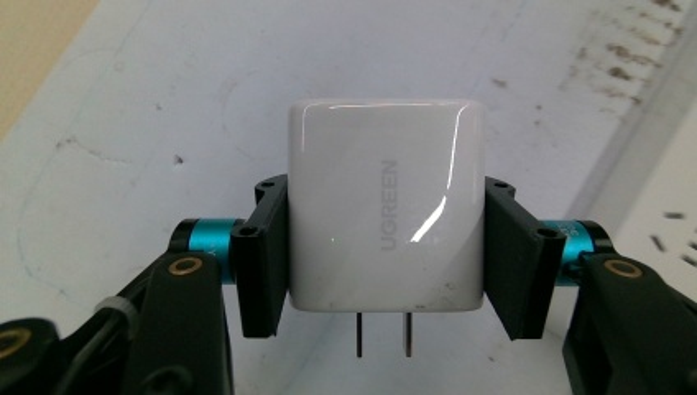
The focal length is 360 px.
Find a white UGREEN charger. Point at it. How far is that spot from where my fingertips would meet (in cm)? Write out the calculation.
Where the fingertips would meet: pixel (379, 221), depth: about 11.4 cm
White UGREEN charger: pixel (385, 250), depth: about 9.0 cm
Forward = object depth - fingertip depth = 9.0 - 11.4 = -2.4 cm
Right of the fingertips: about 0.0 cm
Down from the fingertips: about 0.6 cm
Total distance = sqrt(forward^2 + right^2 + down^2) = sqrt((-2.4)^2 + 0.0^2 + 0.6^2) = 2.5 cm
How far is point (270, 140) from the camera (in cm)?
18.9
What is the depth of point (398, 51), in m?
0.190
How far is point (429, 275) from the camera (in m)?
0.091
